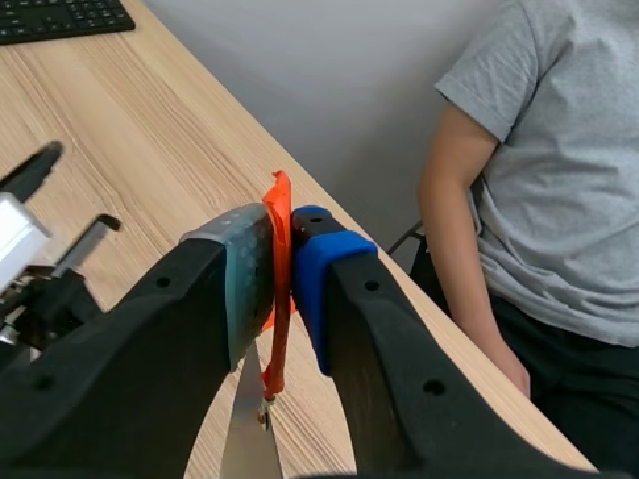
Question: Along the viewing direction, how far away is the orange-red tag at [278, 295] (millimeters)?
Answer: 126

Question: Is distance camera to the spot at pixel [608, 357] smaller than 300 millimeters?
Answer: No

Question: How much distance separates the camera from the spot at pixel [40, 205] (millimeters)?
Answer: 521

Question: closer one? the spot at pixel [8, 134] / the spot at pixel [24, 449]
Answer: spot at pixel [24, 449]

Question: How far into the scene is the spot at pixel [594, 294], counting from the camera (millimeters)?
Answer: 780

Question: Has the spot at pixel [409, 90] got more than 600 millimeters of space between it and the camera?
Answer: Yes

